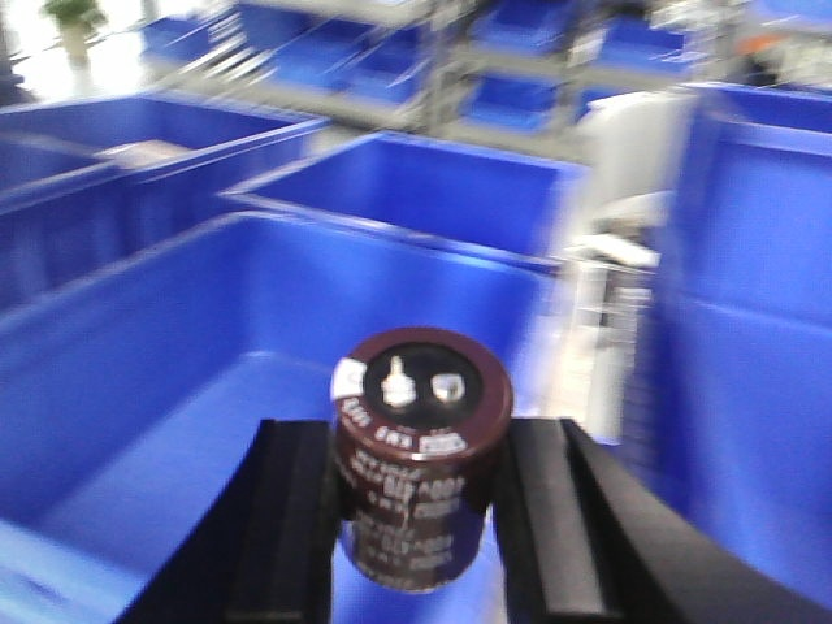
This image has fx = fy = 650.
how long is the thing, the dark maroon cylindrical capacitor
About 4.3 cm.

Let's figure out how wide the dark maroon cylindrical capacitor is.
I'd say 2.4 cm.

quick check: the blue bin seen at (x=143, y=373) or the dark maroon cylindrical capacitor closer to cam?
The nearer one is the dark maroon cylindrical capacitor.

